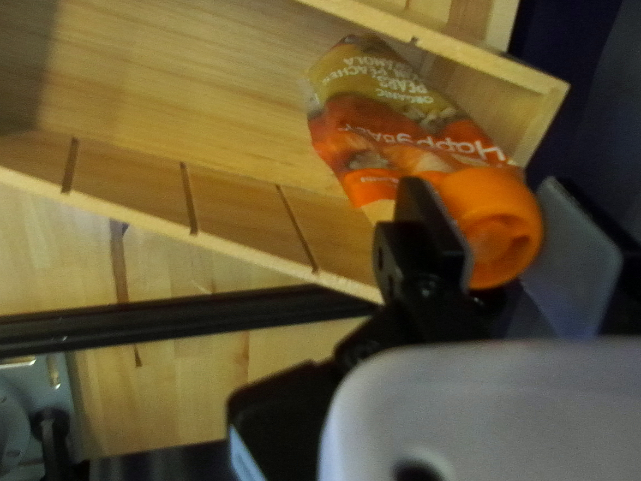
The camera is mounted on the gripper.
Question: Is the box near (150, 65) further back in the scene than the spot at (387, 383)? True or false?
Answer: True

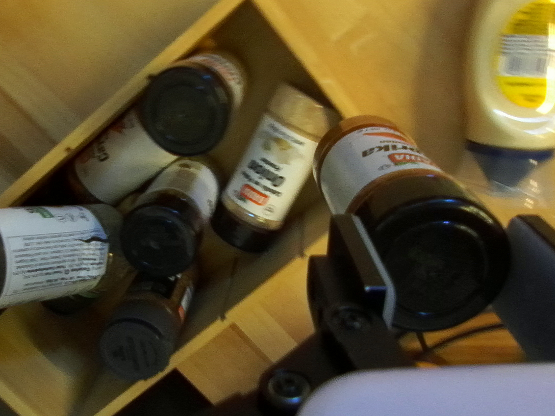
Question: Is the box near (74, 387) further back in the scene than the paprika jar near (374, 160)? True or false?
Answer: True

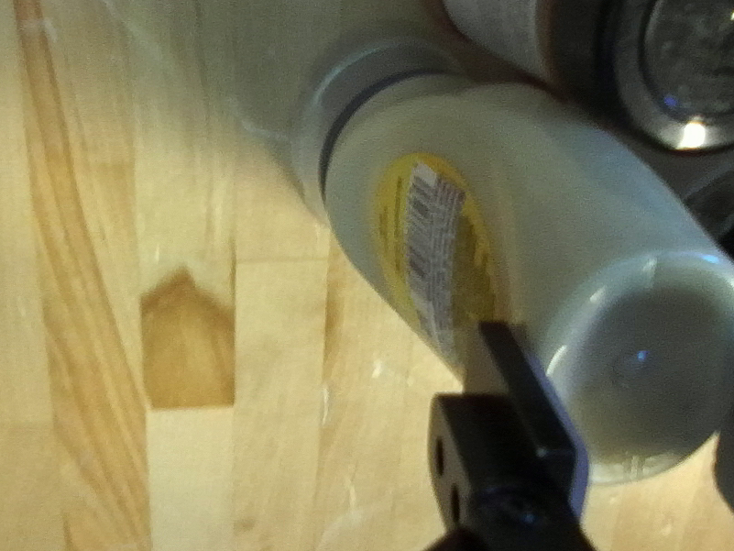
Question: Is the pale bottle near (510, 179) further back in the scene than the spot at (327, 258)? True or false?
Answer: False

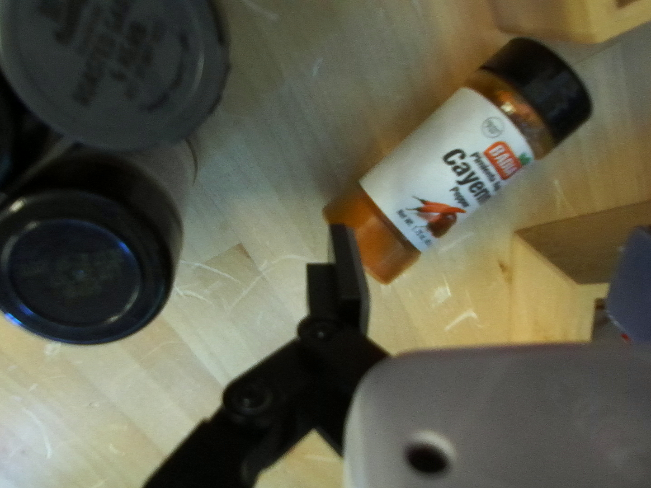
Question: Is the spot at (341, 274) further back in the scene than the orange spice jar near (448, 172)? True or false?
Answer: False

